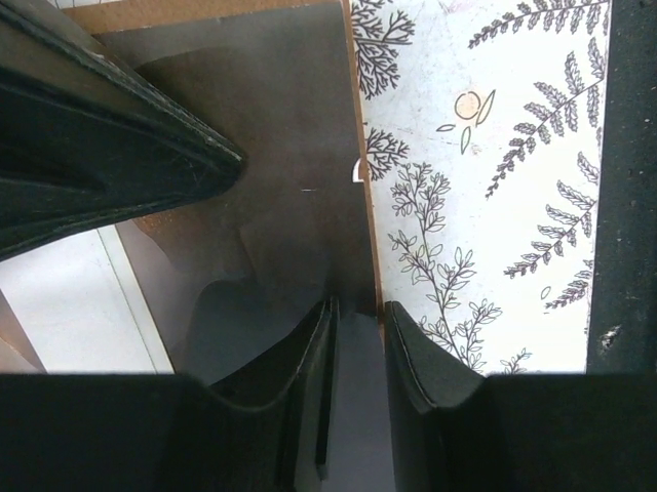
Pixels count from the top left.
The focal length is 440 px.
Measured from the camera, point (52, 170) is 4 in away.
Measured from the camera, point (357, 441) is 7 in away.
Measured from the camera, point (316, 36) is 5 in away.
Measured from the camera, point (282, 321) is 6 in away.
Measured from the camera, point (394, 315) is 5 in away.
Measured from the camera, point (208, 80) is 5 in away.
